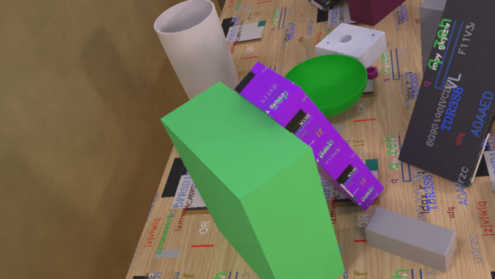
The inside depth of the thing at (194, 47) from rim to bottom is 133 millimetres.
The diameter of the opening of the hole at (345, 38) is 18 millimetres.
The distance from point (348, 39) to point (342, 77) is 72 millimetres.
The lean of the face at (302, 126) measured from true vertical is 0°.
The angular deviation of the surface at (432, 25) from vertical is 0°.
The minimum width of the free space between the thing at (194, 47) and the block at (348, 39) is 112 millimetres.
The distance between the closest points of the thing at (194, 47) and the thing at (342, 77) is 63 millimetres.
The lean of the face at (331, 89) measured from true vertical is 89°.
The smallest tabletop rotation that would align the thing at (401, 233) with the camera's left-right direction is 34°.
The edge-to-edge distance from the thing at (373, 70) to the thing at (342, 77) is 18 millimetres.
